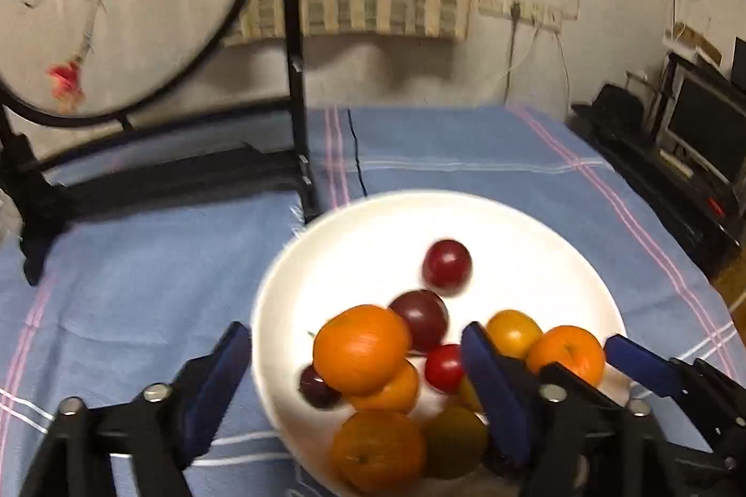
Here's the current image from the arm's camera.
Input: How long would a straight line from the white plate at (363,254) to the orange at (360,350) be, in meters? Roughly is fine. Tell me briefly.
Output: 0.12 m
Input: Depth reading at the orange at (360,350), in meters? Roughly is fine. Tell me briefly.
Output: Around 0.14 m.
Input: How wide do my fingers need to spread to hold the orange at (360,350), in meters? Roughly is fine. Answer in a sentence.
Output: It measures about 0.05 m.
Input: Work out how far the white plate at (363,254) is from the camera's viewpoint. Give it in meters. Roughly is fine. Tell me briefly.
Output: 0.26 m from the camera.
